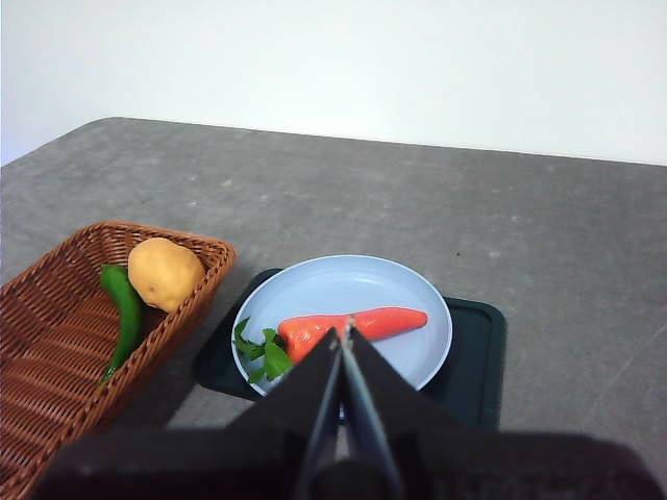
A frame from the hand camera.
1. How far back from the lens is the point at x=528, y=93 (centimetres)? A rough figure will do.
68
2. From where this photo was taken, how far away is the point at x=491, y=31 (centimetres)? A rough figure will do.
65
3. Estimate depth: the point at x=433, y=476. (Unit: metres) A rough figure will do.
0.05
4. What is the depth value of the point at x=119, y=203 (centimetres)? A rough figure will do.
68
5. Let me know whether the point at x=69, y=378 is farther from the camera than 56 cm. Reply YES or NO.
NO
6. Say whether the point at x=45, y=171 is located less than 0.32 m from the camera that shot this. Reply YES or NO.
NO
